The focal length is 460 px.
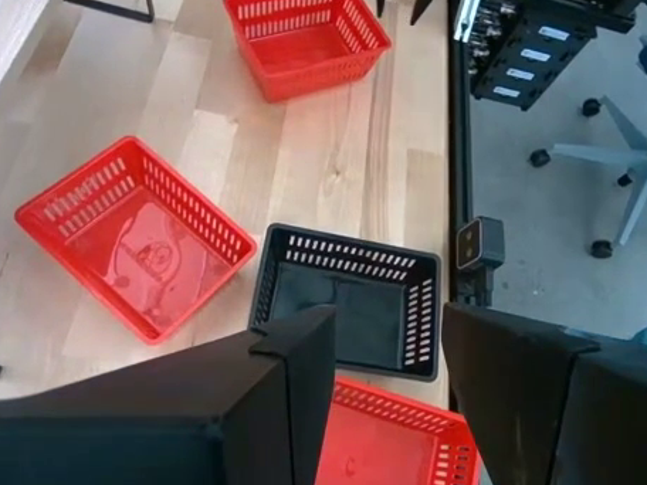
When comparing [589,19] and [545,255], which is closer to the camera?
[589,19]

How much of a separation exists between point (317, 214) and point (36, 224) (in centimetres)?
24.8

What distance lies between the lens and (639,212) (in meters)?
1.49

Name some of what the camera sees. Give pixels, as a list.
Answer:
- black basket (345, 298)

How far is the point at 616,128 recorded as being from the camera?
1.78 meters

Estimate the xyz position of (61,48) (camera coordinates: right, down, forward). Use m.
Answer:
(-0.283, -0.210, 0.508)

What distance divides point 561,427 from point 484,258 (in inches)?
14.98

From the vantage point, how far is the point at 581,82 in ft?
6.11

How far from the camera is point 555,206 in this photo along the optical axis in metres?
1.57

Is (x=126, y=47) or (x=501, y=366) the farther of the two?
(x=126, y=47)

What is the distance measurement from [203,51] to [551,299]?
4.209 feet

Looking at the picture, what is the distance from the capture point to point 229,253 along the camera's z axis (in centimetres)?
43.0

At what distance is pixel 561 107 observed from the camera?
1781 millimetres

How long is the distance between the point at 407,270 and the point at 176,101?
1.004ft

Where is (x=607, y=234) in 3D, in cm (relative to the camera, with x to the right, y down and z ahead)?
(99.4, -2.7, 155.3)

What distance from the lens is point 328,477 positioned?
0.38 m

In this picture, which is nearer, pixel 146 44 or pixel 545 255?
pixel 146 44

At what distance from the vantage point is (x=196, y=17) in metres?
0.56
